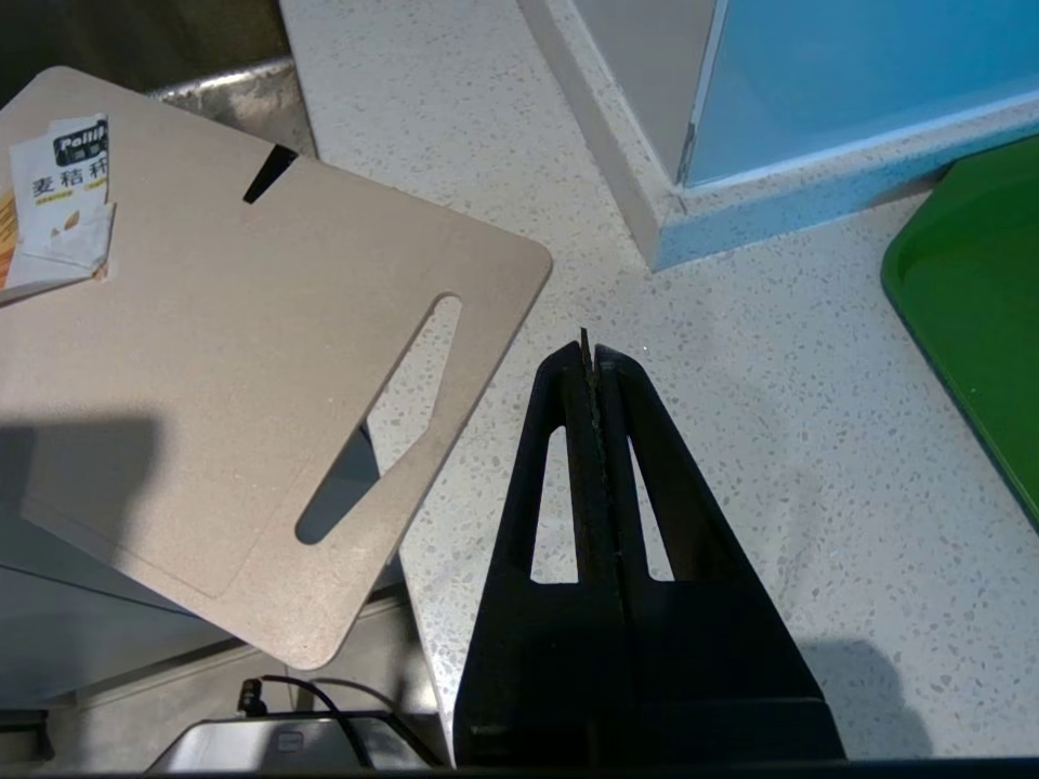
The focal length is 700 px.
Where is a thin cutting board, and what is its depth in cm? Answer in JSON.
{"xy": [145, 404], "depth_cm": 35.6}
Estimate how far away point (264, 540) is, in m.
0.325
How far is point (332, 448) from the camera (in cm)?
34.2
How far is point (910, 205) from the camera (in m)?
0.393
